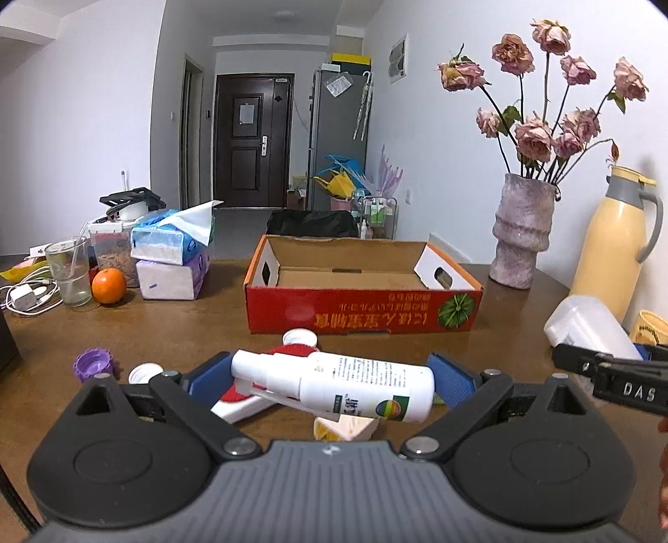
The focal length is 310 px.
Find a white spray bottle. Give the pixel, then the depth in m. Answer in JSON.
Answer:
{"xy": [334, 382], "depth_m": 0.125}

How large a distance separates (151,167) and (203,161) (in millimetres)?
1755

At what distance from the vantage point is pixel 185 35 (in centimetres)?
229.9

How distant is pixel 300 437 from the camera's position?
25.6cm

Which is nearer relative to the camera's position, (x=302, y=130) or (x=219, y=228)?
(x=219, y=228)

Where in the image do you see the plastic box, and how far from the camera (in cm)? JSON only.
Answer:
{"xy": [589, 326], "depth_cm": 16.4}

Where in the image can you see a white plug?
(24, 298)

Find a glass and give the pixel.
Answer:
(69,272)

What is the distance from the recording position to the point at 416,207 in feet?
5.905

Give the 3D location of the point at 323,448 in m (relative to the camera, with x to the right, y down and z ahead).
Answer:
(-0.002, 0.036, 0.059)

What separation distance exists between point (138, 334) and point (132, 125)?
2.596 metres

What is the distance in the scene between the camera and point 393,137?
216.0 centimetres

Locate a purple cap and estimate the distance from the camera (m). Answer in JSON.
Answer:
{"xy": [93, 364], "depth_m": 0.284}

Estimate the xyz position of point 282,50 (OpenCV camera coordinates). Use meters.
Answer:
(-0.746, -3.357, 3.672)

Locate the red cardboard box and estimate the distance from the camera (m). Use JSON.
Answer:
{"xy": [363, 313], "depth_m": 0.404}

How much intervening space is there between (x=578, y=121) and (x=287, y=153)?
4.489 meters

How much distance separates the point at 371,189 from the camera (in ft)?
7.518

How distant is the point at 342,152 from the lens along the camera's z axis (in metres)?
2.901

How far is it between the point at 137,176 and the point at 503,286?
2.770 m

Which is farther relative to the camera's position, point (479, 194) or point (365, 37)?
point (365, 37)

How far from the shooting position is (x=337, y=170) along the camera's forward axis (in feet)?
8.903

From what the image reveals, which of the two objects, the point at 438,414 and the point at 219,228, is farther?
the point at 219,228

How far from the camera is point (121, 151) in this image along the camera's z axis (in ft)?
6.882
